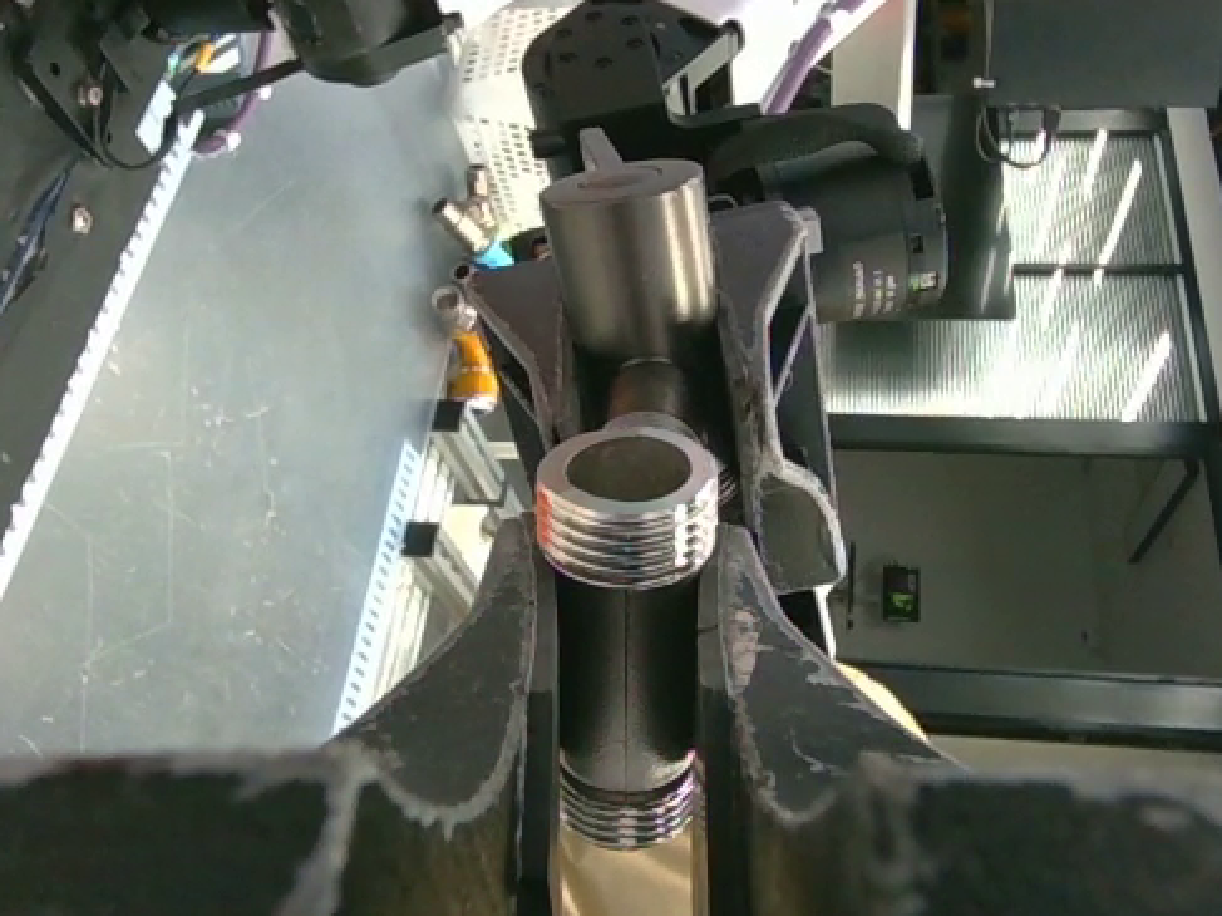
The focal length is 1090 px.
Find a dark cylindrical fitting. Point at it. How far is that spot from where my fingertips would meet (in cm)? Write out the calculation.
Where the fingertips would meet: at (634, 521), depth ≈ 14.9 cm
Dark cylindrical fitting: at (628, 207), depth ≈ 18.3 cm
Ahead = object depth - fingertip depth = 18.3 - 14.9 = 3.4 cm
Right of the fingertips ≈ -0.1 cm
Down from the fingertips ≈ -4.9 cm
Total distance = √(ahead² + right² + down²) = √(3.4² + (-0.1)² + (-4.9)²) = 6.0 cm
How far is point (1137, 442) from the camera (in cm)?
419.8
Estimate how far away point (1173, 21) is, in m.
0.928
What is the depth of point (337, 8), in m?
0.470
